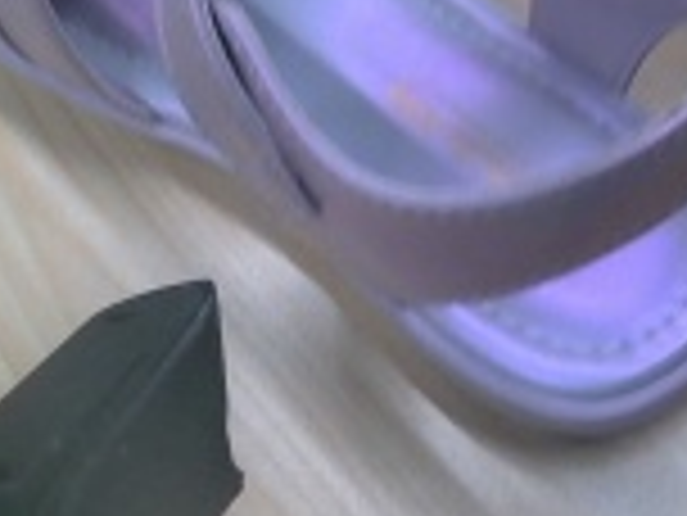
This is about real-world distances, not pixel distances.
dist pixel 598,423 to pixel 662,147 ... 0.052 metres
3D distance between pixel 323,228 and pixel 653,337 ... 0.052 metres
lens-to-pixel 323,228 distance ... 0.124 metres
